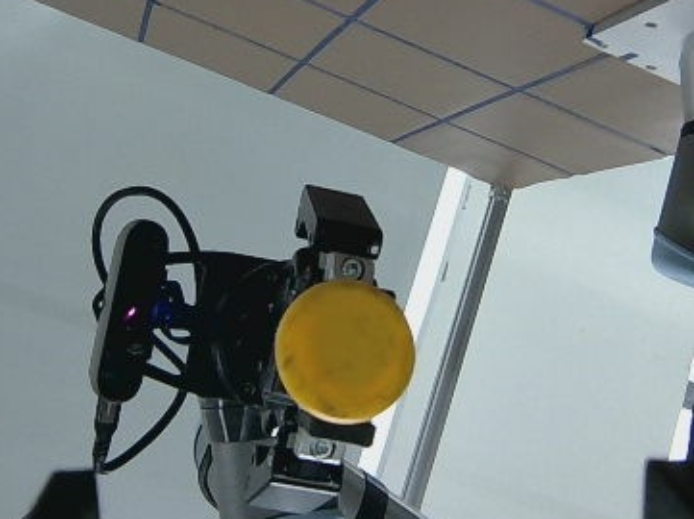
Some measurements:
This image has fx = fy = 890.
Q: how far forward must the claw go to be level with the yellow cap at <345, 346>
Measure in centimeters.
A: About 12.5 cm.
